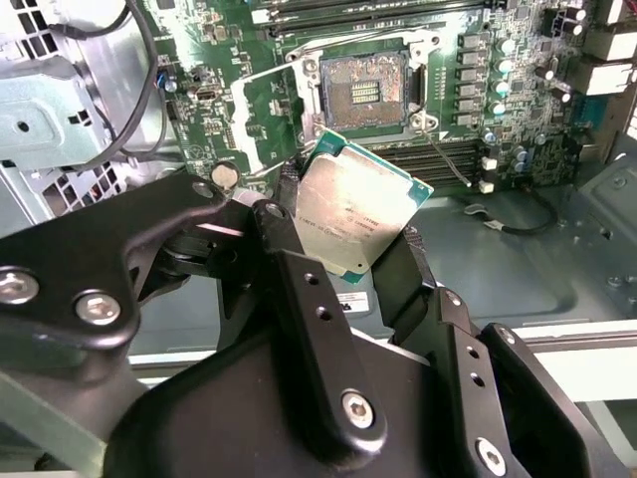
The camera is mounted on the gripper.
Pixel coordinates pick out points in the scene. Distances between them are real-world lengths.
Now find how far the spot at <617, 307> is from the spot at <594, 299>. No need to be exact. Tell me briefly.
Roughly 11 mm in a straight line.
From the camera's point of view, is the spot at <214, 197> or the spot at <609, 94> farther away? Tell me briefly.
The farther one is the spot at <609, 94>.
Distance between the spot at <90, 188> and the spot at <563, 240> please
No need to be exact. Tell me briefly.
They're about 336 mm apart.
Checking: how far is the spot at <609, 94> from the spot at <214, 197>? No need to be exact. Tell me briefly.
That's roughly 282 mm.
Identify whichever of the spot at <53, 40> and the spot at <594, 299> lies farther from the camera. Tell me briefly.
Looks like the spot at <53, 40>.
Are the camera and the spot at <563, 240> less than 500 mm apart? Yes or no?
Yes.
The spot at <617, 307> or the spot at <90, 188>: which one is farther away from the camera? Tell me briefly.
Looks like the spot at <90, 188>.
